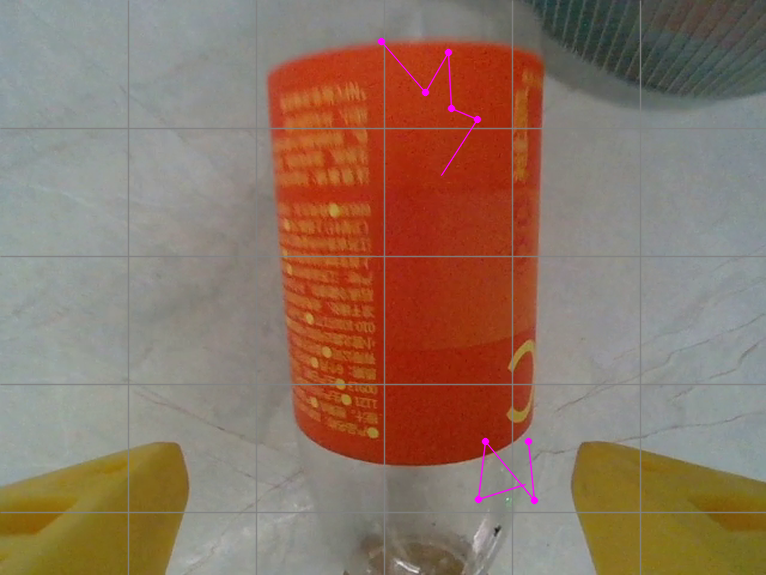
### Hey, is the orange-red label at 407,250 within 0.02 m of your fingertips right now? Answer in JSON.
{"value": false}

